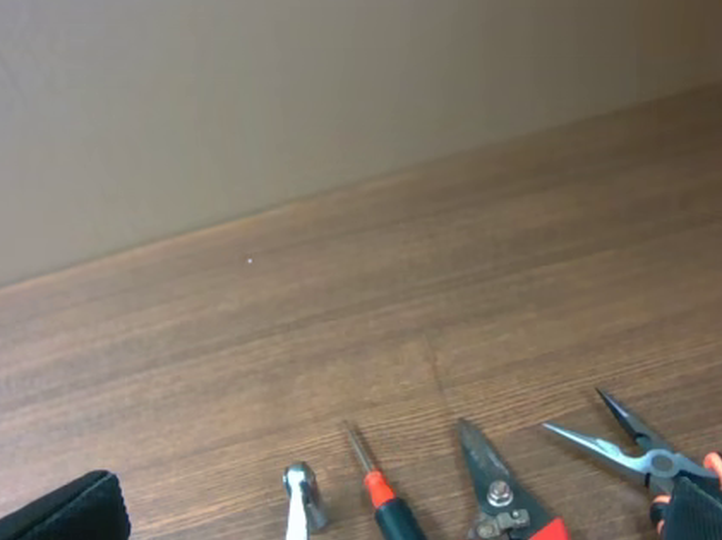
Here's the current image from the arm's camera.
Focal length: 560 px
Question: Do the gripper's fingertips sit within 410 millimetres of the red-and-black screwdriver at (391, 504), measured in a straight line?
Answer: yes

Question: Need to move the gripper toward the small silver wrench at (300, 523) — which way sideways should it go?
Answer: left

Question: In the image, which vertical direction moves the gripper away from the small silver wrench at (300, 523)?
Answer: up

